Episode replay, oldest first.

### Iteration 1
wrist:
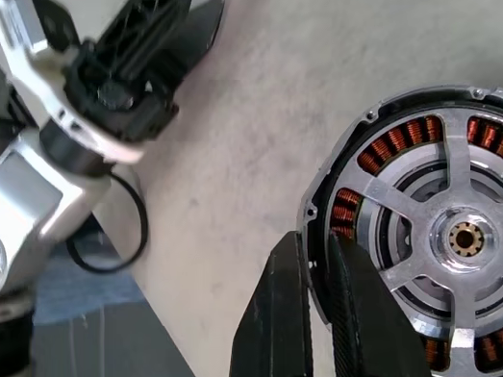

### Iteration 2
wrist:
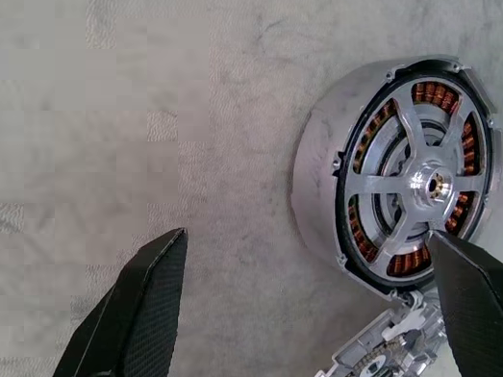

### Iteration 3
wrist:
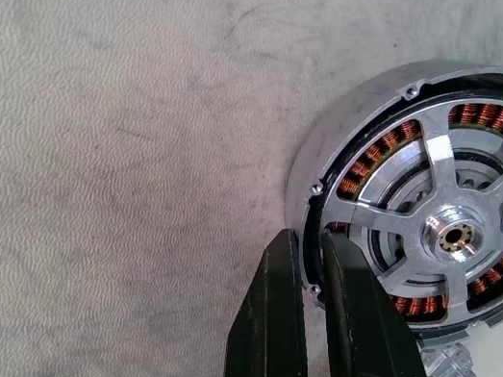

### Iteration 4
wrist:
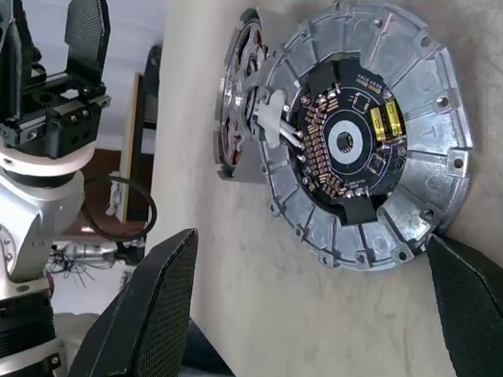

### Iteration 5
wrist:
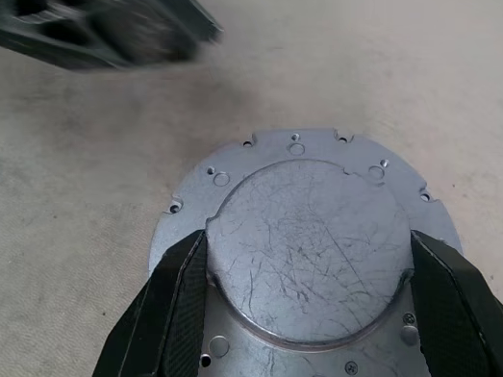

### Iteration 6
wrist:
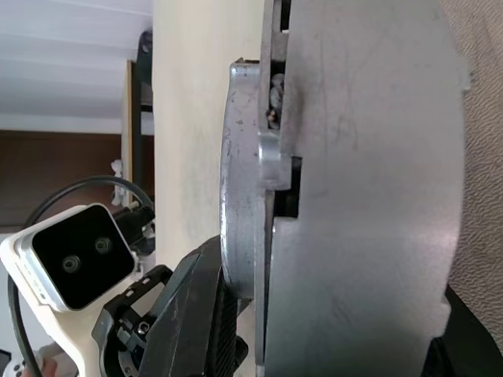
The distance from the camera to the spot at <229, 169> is 0.067 m.
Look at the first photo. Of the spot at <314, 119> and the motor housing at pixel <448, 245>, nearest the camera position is the motor housing at pixel <448, 245>.
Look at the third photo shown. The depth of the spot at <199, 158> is 0.105 m.
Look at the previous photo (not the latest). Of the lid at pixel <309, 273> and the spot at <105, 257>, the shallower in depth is the lid at pixel <309, 273>.
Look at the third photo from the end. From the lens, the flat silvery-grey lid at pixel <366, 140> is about 0.119 m away.
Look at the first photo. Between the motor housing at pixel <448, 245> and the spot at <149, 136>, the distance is 0.186 m.
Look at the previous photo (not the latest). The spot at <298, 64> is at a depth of 0.201 m.
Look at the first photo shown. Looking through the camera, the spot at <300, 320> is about 0.067 m away.
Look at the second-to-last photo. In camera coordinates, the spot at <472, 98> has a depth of 0.194 m.
